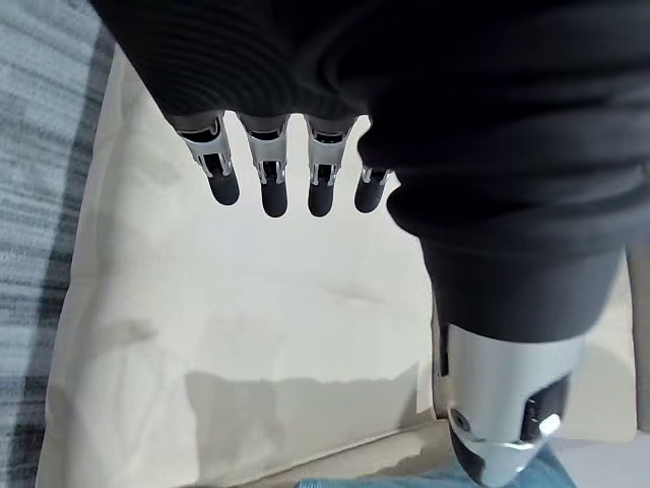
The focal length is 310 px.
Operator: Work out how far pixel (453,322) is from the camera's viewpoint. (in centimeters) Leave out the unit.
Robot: 6.7
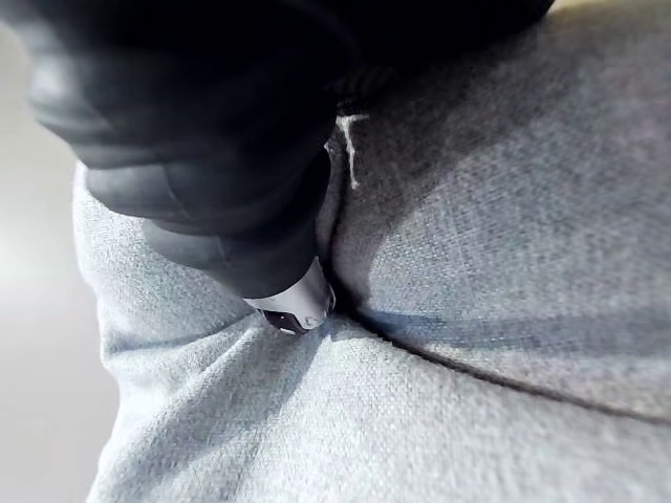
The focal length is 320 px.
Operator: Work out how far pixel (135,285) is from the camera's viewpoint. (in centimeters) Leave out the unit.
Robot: 10.0
